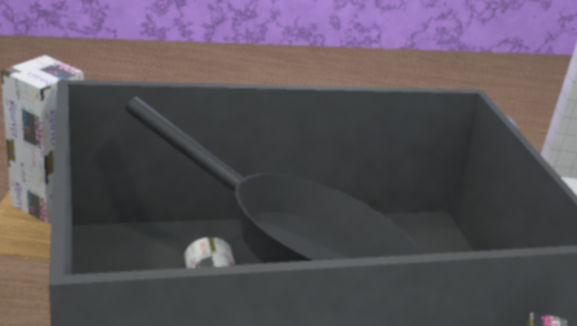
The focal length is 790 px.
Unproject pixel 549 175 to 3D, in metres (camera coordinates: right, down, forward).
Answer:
(0.333, 0.015, 0.978)

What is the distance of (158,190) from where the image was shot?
1.138m

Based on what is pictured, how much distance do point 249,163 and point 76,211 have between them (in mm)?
244

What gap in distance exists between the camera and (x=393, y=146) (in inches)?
46.60

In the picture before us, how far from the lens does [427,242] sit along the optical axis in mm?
1194

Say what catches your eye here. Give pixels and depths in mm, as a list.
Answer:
- pan (289, 208): 1031 mm

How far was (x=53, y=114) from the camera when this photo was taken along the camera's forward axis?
1071 millimetres

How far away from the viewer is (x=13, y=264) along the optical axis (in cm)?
212.7

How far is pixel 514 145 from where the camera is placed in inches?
41.84

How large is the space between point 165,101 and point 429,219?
0.459m

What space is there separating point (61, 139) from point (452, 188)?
61.9 cm

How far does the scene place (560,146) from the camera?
2.410 meters

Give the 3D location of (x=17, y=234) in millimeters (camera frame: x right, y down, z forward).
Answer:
(-362, 97, 1113)

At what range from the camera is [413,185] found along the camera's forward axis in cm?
123.2
